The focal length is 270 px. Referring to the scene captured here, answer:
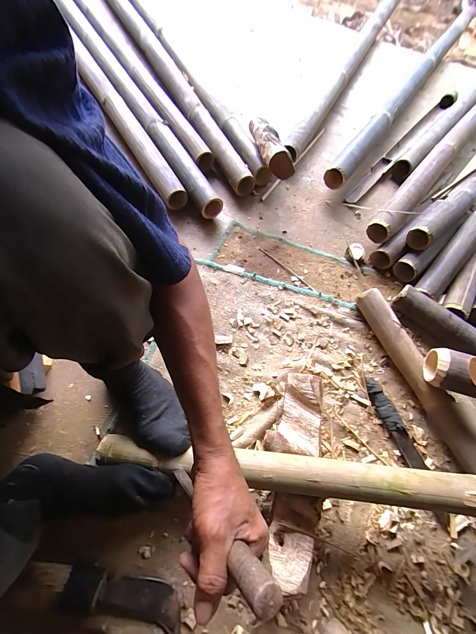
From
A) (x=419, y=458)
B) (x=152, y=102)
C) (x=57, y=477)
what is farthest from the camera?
(x=152, y=102)

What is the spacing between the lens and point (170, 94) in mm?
842

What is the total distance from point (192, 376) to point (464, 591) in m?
0.56

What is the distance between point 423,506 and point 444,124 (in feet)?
3.41

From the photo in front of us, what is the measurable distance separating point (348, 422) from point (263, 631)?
33.6 centimetres

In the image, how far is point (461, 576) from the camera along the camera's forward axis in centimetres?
40.4

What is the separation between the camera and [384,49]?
3.327ft

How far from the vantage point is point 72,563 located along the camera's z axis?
0.40m

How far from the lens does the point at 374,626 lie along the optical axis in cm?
38.1

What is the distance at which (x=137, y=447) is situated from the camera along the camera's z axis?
436 millimetres

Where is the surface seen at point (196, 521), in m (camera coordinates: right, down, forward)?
(-0.037, 0.191, 0.246)

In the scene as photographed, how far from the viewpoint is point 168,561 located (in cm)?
42.1

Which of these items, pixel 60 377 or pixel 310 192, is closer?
pixel 60 377

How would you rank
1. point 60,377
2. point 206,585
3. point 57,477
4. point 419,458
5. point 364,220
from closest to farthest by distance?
1. point 206,585
2. point 57,477
3. point 419,458
4. point 60,377
5. point 364,220

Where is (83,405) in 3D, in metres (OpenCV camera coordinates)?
(-0.290, 0.169, 0.518)

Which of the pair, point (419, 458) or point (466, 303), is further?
point (466, 303)

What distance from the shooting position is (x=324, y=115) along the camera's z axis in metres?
0.86

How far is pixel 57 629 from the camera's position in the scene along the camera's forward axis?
382 mm

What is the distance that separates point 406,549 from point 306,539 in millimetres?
181

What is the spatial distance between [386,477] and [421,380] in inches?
8.41

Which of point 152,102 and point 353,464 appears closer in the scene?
point 353,464

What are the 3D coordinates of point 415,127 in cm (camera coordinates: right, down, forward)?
(57.2, -60.5, 85.5)

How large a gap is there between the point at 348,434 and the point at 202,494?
34.8 centimetres
